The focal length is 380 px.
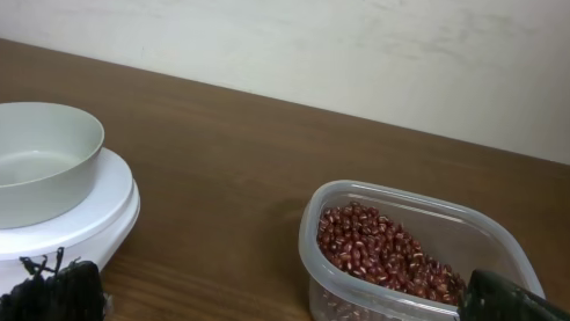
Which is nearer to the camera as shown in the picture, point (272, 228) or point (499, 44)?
point (272, 228)

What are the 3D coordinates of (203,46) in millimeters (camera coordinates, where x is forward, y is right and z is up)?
(622, -136, 190)

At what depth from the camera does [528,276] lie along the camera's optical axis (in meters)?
0.253

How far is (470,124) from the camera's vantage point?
60.1cm

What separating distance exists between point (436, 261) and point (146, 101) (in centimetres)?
44.7

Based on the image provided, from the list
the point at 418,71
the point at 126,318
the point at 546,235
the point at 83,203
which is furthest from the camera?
the point at 418,71

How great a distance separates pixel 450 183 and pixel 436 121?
0.155 meters

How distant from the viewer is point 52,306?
7.6 cm

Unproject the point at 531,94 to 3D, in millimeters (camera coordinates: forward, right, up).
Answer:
(558, 373, 100)

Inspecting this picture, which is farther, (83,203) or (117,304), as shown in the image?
(83,203)

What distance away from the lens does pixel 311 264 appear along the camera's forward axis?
0.790 feet

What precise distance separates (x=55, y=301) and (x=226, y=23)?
57.7cm

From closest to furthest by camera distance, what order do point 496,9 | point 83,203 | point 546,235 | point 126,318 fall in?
point 126,318 < point 83,203 < point 546,235 < point 496,9

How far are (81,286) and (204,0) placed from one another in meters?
0.577

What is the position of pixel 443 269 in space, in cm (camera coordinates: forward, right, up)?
(29.6, 12.4, -8.5)

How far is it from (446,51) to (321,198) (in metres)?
0.389

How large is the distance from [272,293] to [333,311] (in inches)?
2.31

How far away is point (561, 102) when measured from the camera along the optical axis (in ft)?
1.819

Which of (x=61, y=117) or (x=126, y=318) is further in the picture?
(x=61, y=117)

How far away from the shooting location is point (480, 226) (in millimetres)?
302

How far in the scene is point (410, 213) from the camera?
0.316 metres

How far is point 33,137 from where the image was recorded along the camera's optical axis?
0.326m

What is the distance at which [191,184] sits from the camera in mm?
397
